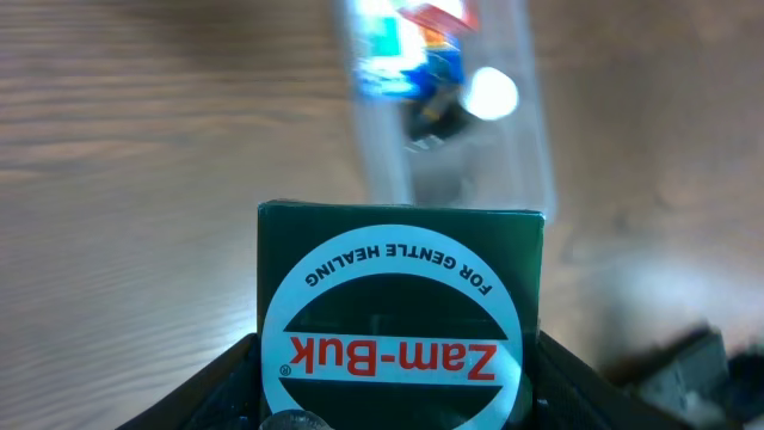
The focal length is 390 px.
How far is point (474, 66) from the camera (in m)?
0.40
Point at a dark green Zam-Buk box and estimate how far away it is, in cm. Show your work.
Location: (399, 284)
Edges: (258, 313), (536, 325)
Apparent span = sqrt((536 - 258)**2 + (325 - 313)**2) = 278 px
Real span ~ 5.8 cm
Distance from the camera = focal length * real span / apparent span = 390 * 5.8 / 278 = 8.1 cm
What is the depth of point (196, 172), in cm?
31.2
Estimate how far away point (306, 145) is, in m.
0.34
